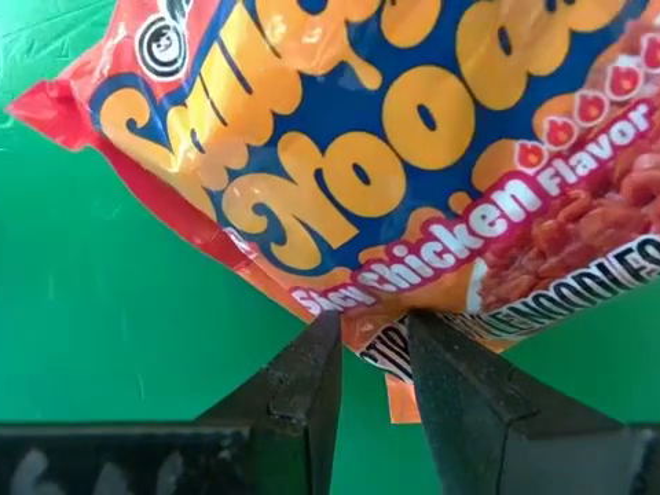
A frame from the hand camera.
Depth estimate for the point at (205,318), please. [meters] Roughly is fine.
About 0.13 meters
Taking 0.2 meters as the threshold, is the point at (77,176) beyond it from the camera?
No
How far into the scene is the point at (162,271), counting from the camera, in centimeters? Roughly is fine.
About 13 centimeters
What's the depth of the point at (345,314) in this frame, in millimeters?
About 99 millimeters
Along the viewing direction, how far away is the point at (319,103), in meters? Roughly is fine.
About 0.07 meters
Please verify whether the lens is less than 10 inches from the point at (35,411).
Yes
